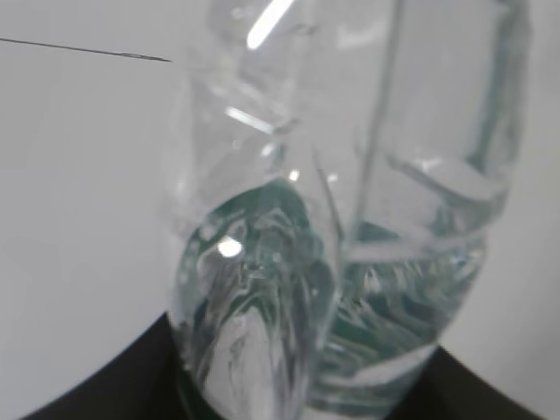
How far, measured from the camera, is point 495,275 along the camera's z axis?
0.232 m

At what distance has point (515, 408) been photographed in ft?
0.237

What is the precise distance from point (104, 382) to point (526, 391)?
0.638 ft

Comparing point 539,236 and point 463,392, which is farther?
point 539,236

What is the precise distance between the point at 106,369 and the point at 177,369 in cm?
1.5

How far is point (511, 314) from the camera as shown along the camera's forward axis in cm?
21.6

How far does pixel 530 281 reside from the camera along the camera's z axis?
205 mm

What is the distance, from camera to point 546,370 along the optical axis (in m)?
0.190

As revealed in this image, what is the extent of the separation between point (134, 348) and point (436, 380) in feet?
0.187

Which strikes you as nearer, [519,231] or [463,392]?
[463,392]

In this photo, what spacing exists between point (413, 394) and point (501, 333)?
0.165 m

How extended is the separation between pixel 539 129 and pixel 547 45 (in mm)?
41

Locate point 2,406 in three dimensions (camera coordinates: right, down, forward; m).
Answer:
(-0.192, 0.135, 0.309)

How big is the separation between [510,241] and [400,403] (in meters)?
0.160

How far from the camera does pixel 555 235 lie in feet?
0.630

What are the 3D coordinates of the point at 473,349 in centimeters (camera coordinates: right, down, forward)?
(10.6, 7.6, 24.4)

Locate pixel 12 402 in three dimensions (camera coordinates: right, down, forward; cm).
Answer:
(-18.5, 13.3, 31.0)

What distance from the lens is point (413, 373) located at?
85 mm

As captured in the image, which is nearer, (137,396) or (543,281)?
(137,396)

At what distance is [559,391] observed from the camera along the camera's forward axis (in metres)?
0.182

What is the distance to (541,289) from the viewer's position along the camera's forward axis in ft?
0.648
